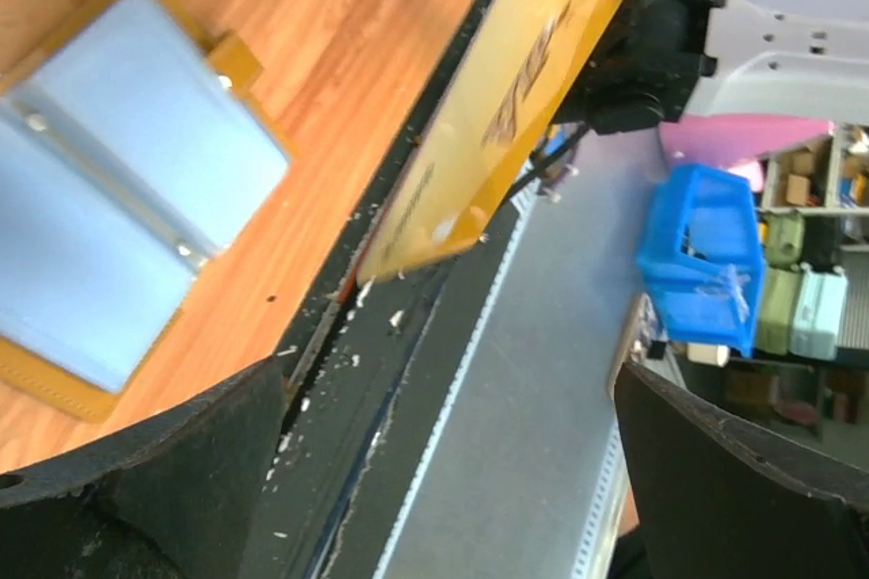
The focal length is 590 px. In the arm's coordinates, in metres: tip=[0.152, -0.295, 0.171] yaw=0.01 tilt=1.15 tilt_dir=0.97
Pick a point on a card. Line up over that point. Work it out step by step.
Card: pixel (491, 121)
Going straight down, the gripper lands at: (157, 329)
Error right in the image ~ -0.007 m, after correcting for the viewing angle (in raw pixels, the point is right of the landing spot)
Error up in the image ~ 0.059 m
Image right, in the arm's axes = (cos(yaw), sin(yaw)) = (cos(0.01), sin(0.01)) = (1.000, 0.010)
Image up, in the arm's axes = (-sin(yaw), cos(yaw)) = (-0.010, 1.000)
Move = error right * image right + error up * image up = -0.007 * (1.000, 0.010) + 0.059 * (-0.010, 1.000) = (-0.008, 0.059) m
New position = tip + move = (0.152, -0.295) + (-0.008, 0.059) = (0.144, -0.236) m
Distance to move = sqrt((-0.008)**2 + 0.059**2) = 0.060 m
Already lined up (within 0.02 m)? 0.060 >= 0.02, so no
